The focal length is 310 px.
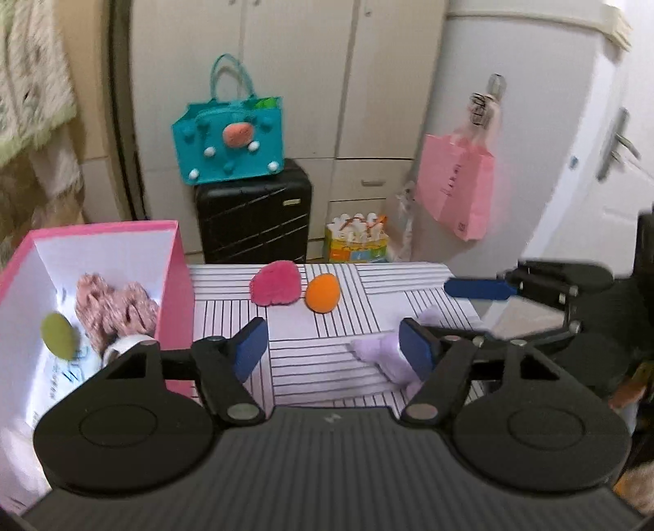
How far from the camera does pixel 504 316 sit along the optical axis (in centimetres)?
85.5

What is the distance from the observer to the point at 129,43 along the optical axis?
0.57 m

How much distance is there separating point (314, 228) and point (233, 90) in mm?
633

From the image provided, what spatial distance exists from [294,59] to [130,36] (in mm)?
515

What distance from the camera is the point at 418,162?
113.8 centimetres

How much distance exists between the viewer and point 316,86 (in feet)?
2.83

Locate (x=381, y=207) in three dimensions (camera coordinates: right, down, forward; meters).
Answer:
(0.219, -0.195, 1.264)

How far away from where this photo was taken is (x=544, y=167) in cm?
57.6

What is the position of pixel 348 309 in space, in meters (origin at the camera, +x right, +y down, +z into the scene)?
(0.022, 0.065, 0.349)

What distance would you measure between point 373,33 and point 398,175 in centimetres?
57.9

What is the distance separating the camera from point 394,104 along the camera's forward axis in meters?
0.98

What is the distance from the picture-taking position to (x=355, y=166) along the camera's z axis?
1103 mm

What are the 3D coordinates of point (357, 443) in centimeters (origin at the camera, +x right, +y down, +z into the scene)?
(0.5, 3.5, 4.8)

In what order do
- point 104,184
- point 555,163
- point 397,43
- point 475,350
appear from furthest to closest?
point 104,184
point 397,43
point 555,163
point 475,350

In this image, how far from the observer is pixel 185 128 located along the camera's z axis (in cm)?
64.9

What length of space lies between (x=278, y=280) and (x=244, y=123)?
1.737 ft

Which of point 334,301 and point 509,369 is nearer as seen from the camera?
point 509,369

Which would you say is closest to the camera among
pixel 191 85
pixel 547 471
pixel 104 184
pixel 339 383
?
pixel 547 471

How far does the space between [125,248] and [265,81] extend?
749 millimetres

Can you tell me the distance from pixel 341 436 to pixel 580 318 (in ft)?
0.55

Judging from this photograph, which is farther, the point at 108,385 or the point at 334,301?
the point at 334,301

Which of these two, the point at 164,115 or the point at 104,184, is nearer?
the point at 164,115

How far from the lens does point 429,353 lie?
0.10 metres
